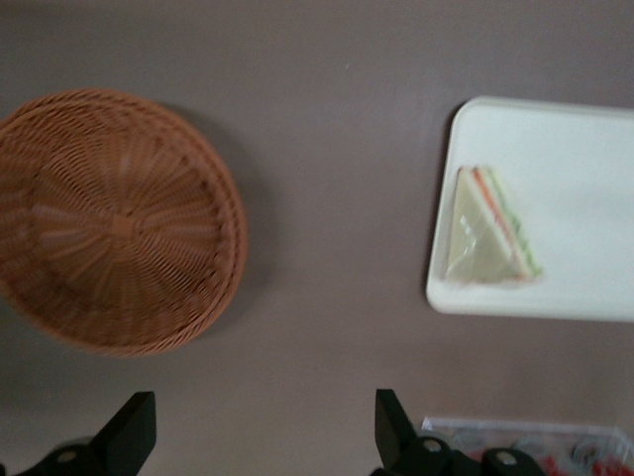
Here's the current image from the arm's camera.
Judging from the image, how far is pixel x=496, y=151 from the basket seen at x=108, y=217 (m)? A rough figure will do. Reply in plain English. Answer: 0.47 metres or so.
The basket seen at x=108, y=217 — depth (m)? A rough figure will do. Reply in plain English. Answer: About 0.45 metres.
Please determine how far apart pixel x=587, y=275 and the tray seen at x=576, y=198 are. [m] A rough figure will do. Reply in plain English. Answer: It comes to 0.11 metres.
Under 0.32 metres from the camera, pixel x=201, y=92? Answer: no
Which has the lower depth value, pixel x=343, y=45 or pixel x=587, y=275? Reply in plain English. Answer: Pixel x=343, y=45 sits closer.
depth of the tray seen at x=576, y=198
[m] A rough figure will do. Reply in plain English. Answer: Estimated at 0.48 metres.
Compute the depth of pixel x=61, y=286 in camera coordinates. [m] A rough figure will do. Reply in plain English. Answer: The depth is 0.46 metres.
